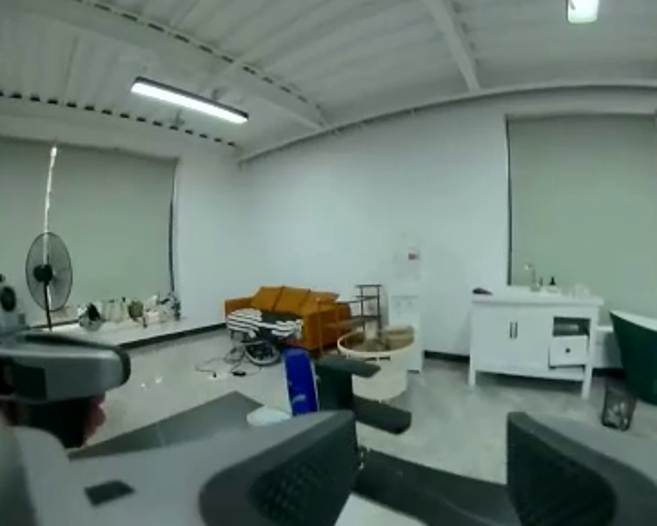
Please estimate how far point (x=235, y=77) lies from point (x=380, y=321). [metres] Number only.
3.01
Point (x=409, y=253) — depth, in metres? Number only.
2.53
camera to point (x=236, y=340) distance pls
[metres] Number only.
4.01
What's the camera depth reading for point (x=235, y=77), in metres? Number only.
2.56
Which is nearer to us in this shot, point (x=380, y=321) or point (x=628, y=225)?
point (x=628, y=225)
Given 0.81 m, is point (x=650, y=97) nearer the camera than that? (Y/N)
N.
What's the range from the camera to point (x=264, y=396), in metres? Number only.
2.26
